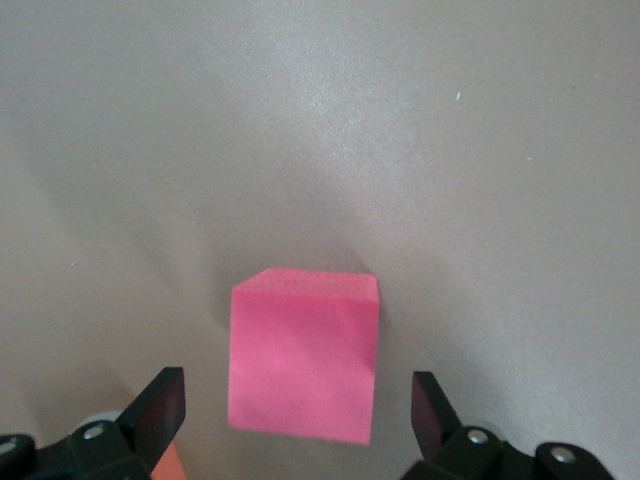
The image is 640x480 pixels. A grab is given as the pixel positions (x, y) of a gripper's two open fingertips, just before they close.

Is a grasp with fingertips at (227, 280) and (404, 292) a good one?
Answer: Yes

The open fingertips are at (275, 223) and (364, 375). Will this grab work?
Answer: No

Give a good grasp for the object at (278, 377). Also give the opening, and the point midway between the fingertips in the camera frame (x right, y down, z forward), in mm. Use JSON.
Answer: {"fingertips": [[227, 335], [398, 349]], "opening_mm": 82, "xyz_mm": [-6, 47, 185]}

